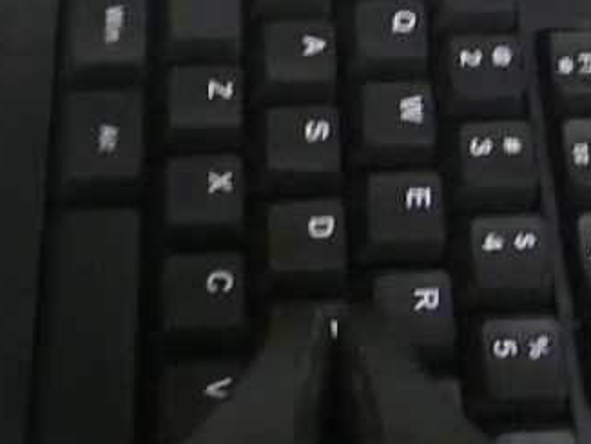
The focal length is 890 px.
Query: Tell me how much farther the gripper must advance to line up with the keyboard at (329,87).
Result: Estimated 7.3 centimetres.
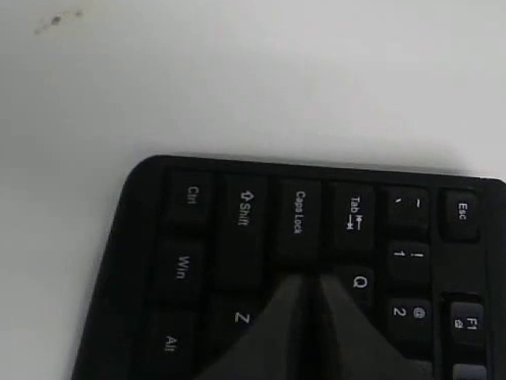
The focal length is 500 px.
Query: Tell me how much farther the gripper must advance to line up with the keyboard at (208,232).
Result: Estimated 5.7 centimetres.
